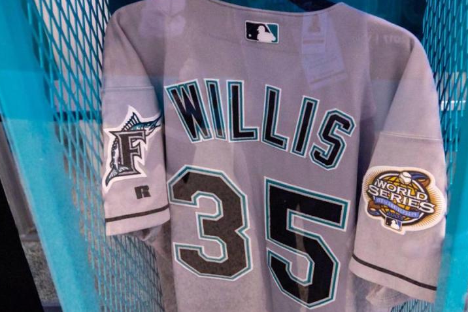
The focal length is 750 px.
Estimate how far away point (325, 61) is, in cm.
107.9
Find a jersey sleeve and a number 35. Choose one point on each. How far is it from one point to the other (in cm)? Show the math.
Jersey sleeve: pixel (404, 193), depth ~ 106.7 cm
Number 35: pixel (275, 233), depth ~ 126.4 cm
Offset in the image plane ~ 18.6 cm
Depth offset = 126.4 - 106.7 = 19.7 cm
Straight-line distance = sqrt(offset in the image plane**2 + depth offset**2) = sqrt(18.6**2 + 19.7**2) = 27.1 cm
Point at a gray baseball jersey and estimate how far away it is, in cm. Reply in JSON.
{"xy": [278, 183], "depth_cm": 120.1}
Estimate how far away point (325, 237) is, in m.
1.218
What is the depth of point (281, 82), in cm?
110.7
